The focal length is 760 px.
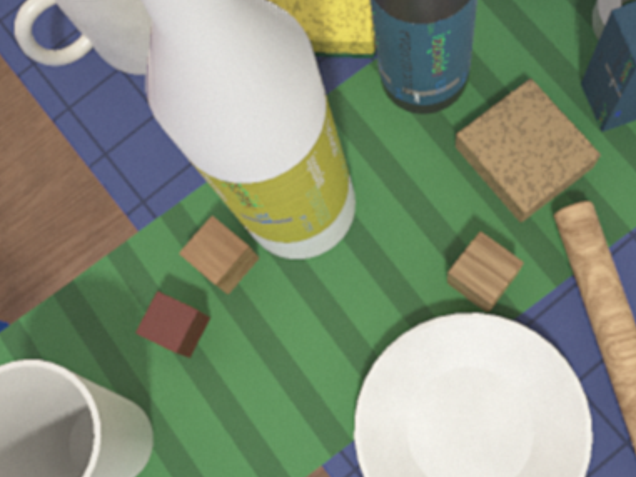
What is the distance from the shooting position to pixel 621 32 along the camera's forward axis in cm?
42.5

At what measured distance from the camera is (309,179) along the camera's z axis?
393mm

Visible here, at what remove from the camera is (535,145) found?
1.590 feet

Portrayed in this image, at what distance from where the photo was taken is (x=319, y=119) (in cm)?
36.3

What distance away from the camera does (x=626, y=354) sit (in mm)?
440

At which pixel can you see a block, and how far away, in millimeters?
[484, 272], 458 millimeters

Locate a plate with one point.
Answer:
(473, 432)

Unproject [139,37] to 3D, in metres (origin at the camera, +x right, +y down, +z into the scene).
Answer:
(-0.117, -0.132, 0.521)

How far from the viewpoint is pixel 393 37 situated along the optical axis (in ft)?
1.45

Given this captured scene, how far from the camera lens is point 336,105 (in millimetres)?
538

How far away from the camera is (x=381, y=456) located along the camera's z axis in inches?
17.90
